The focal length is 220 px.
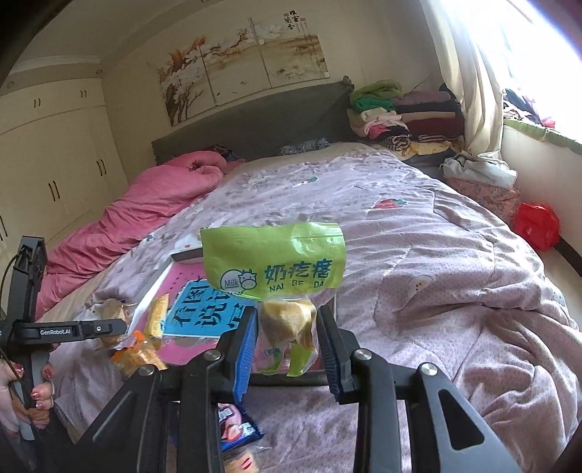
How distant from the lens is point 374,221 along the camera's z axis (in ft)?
1.126

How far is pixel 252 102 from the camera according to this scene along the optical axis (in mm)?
1750

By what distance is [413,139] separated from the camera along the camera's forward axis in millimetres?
1263

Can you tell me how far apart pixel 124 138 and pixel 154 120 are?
0.538 m

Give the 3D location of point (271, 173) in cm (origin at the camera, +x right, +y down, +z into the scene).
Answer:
(-7.1, -34.9, 91.3)

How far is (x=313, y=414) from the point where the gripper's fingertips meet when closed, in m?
0.090

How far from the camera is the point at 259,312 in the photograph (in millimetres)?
114

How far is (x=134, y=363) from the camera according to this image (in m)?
0.149

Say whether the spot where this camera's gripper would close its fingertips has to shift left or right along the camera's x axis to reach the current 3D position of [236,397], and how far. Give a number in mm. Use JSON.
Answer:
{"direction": "left", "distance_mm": 19}

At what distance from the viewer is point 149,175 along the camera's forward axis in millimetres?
728

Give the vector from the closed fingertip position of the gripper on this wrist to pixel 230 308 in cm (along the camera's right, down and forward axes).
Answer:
(-7.2, 3.1, 13.7)

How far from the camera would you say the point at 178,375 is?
6.7cm

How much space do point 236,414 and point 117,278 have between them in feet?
1.522

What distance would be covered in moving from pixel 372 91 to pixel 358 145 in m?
0.575

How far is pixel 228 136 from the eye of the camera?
6.163 feet

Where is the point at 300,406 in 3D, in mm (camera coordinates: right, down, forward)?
(10, 119, 146)

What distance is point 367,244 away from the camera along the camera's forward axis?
302 mm

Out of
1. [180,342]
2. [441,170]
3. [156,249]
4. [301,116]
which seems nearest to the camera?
[180,342]

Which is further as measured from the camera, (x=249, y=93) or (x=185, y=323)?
(x=249, y=93)

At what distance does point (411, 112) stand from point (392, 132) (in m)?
0.271

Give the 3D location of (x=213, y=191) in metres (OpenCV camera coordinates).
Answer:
(-0.344, -0.291, 0.960)

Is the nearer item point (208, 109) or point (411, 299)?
point (411, 299)

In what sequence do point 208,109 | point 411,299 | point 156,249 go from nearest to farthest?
point 411,299 < point 156,249 < point 208,109

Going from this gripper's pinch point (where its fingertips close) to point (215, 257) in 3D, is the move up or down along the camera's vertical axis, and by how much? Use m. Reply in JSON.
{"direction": "up", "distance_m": 0.035}

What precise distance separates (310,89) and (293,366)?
2.210 meters

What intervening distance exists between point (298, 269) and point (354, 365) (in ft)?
0.177

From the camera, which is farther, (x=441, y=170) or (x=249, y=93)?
(x=249, y=93)
